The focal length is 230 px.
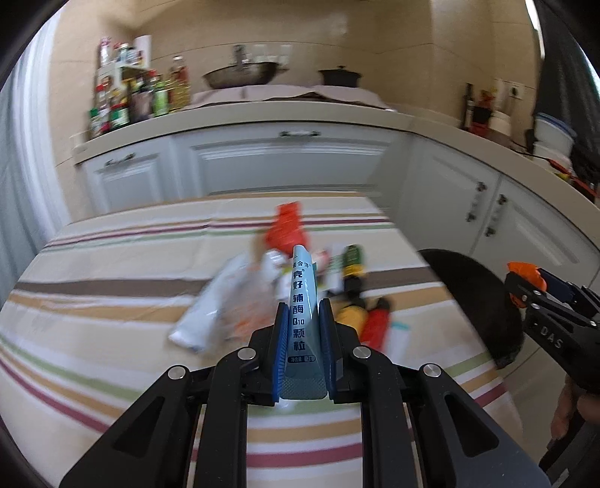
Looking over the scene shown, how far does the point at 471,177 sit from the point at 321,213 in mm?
464

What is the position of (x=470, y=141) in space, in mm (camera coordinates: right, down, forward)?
(435, -289, 429)

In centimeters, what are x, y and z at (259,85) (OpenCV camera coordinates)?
(-15.7, -59.3, 65.1)

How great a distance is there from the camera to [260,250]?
0.290 m

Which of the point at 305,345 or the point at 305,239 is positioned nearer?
the point at 305,345

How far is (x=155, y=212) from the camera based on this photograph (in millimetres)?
373

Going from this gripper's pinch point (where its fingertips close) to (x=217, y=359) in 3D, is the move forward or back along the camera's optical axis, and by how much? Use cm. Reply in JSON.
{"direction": "forward", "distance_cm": 3.5}

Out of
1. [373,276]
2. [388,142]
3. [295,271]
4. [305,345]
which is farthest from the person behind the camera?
[388,142]

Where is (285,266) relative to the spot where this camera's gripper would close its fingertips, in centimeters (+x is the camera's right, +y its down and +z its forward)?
(-1.9, -2.0, 11.2)

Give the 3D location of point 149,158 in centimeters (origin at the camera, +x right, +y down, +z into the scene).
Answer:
(-48.0, -29.3, 55.4)

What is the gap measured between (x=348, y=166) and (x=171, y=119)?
58.6cm

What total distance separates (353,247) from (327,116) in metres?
0.527

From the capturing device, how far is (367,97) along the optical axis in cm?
68.0

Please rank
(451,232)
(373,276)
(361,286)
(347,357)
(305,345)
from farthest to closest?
1. (451,232)
2. (373,276)
3. (361,286)
4. (305,345)
5. (347,357)

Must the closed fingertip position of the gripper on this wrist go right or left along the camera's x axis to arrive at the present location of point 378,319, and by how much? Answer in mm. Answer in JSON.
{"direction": "right", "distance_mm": 64}

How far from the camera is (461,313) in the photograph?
205mm

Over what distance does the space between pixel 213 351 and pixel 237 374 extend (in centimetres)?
12.9

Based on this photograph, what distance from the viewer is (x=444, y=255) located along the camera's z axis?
412 millimetres

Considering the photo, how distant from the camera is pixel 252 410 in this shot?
134 mm

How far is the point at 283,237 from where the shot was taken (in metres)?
0.252

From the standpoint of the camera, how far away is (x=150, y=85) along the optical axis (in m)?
0.551

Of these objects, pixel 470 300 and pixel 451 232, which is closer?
pixel 470 300

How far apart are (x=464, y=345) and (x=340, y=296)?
0.142m

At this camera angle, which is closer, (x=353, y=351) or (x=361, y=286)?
(x=353, y=351)

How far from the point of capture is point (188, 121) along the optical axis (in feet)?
1.713

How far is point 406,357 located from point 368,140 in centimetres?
70.3

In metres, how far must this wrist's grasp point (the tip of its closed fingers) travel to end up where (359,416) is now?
0.093
